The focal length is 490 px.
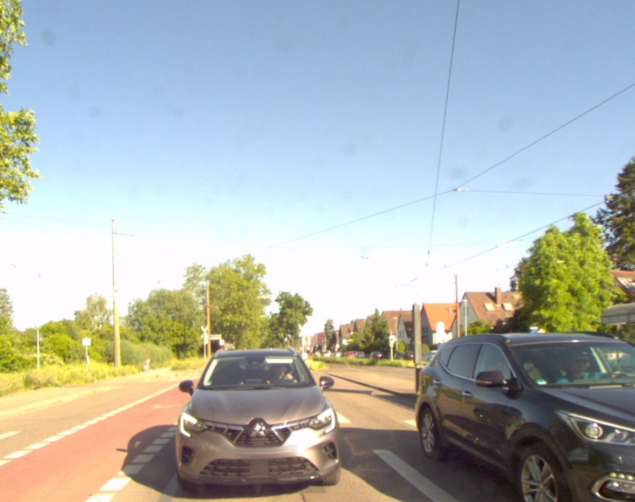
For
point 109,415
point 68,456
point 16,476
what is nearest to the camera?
point 16,476

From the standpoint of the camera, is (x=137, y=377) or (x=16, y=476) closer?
(x=16, y=476)

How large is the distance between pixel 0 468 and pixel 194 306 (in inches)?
2328

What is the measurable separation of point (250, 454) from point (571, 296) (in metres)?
42.2

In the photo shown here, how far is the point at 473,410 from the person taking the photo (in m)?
5.19

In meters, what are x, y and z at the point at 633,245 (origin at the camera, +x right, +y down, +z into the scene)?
(42.30, 0.27, 74.61)

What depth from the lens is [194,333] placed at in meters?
61.7

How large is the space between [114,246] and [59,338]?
7980 mm

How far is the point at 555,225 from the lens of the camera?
4734cm

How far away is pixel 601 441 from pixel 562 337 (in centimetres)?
4292

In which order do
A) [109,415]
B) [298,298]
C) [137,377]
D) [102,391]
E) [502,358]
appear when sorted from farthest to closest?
[298,298]
[137,377]
[102,391]
[109,415]
[502,358]

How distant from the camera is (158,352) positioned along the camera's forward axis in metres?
43.5

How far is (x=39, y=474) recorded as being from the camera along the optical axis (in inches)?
240

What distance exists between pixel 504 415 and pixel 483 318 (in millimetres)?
63244

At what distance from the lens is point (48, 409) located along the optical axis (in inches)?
541

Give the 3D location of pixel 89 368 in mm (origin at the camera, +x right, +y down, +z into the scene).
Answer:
(-14295, 7149, 28445)

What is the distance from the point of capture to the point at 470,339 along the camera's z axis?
6317 cm

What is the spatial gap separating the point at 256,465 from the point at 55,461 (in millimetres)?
4531

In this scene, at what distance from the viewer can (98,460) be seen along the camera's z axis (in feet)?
22.7

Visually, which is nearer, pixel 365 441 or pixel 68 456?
pixel 68 456

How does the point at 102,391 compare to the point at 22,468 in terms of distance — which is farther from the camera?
the point at 102,391

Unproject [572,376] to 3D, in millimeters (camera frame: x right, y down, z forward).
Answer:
(2772, 1415, 5627)

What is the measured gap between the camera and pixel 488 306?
73.8 m
